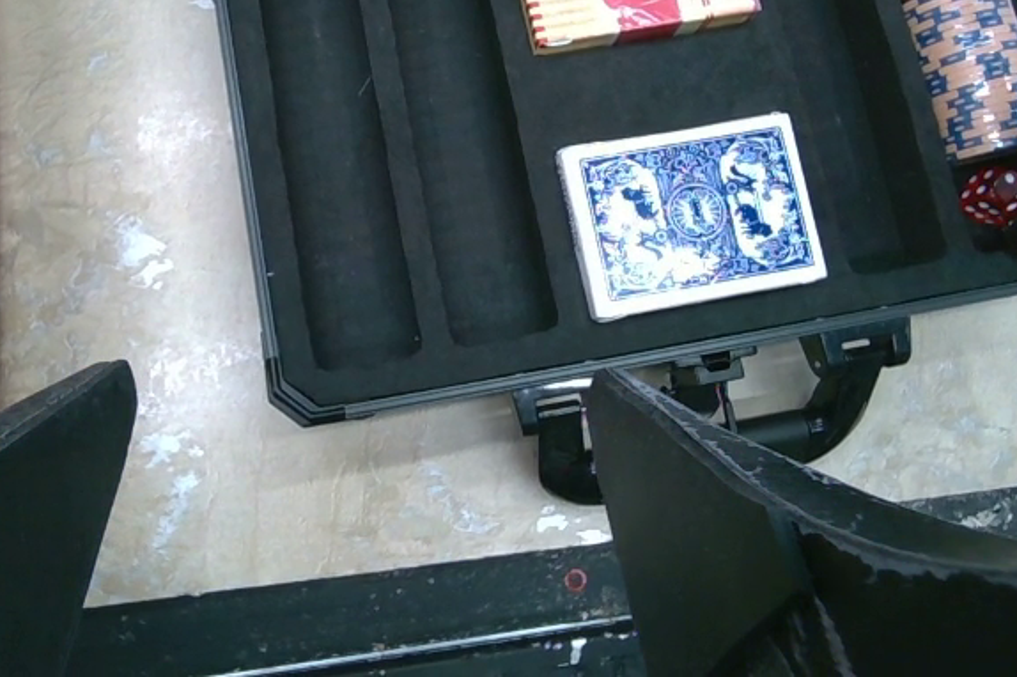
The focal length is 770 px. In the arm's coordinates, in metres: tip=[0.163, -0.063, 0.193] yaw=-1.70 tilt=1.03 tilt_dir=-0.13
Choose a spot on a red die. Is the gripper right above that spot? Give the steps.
Red die: pixel (1000, 194)
Where the gripper would land: (373, 393)
Gap right in the image ~ 0.249 m
Gap up in the image ~ 0.079 m
Image right, in the arm's axes = (cos(yaw), sin(yaw)) = (cos(-1.70), sin(-1.70)) = (-0.129, -0.992)
Image up, in the arm's axes = (-sin(yaw), cos(yaw)) = (0.992, -0.129)
Move = gap right * image right + gap up * image up = 0.249 * (-0.129, -0.992) + 0.079 * (0.992, -0.129) = (0.046, -0.257) m
New position = tip + move = (0.163, -0.063) + (0.046, -0.257) = (0.209, -0.320) m
Distance to move = sqrt(0.046**2 + (-0.257)**2) = 0.261 m
Lined up (within 0.02 m)? 0.261 >= 0.02, so no
